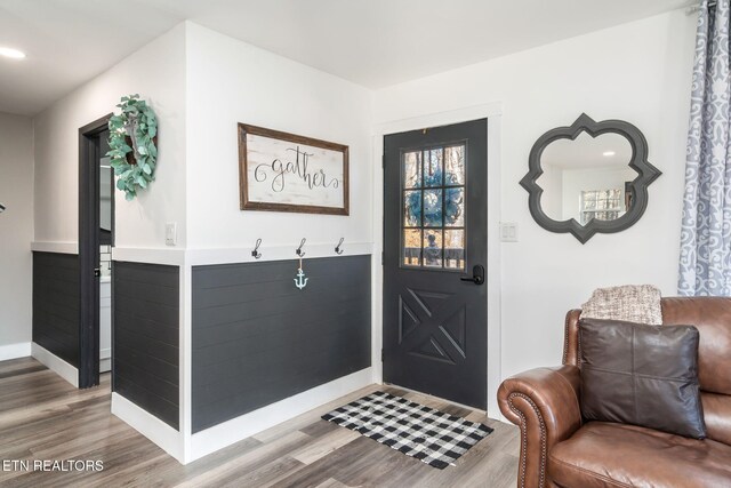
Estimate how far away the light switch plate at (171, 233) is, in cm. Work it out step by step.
Edge pixels: (170, 222), (170, 246)
True span ≈ 13.1 cm
Apparent span = 246 - 222 = 24 px
Focal length ≈ 440 px
Depth = focal length × true span / apparent span = 440 × 13.1 / 24 = 240.2 cm
